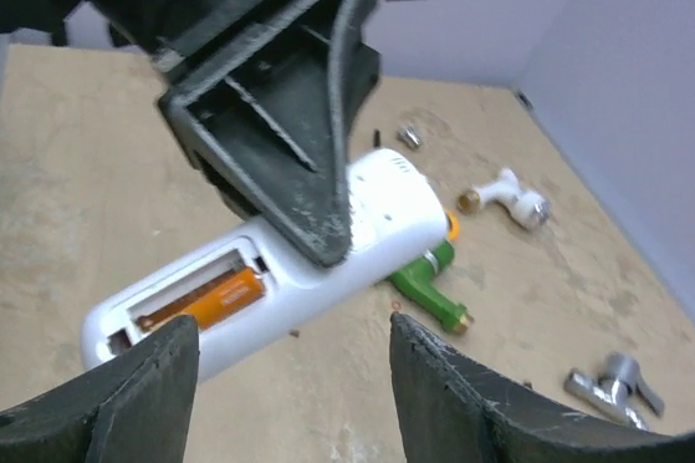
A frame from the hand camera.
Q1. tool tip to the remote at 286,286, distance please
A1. 4.2cm

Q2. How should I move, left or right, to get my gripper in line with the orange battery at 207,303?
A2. left

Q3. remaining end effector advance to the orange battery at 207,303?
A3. 2.8cm

